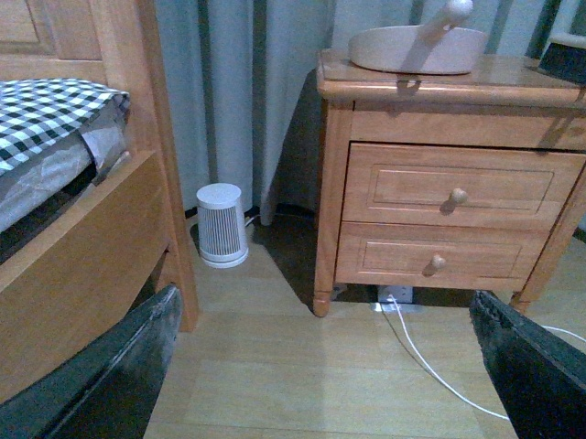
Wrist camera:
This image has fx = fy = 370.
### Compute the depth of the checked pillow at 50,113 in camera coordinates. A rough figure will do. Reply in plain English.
Relative to the camera, the checked pillow at 50,113 sits at a depth of 37cm.

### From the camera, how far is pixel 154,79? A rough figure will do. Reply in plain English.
In camera coordinates, pixel 154,79 has a depth of 51cm.

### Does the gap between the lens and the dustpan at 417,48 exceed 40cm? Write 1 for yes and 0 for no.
1

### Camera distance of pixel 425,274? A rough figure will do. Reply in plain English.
Seen from the camera, pixel 425,274 lies at a depth of 73cm.

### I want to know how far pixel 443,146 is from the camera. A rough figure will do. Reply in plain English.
The z-distance from the camera to pixel 443,146 is 59cm.

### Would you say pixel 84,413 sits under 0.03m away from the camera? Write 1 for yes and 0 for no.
0

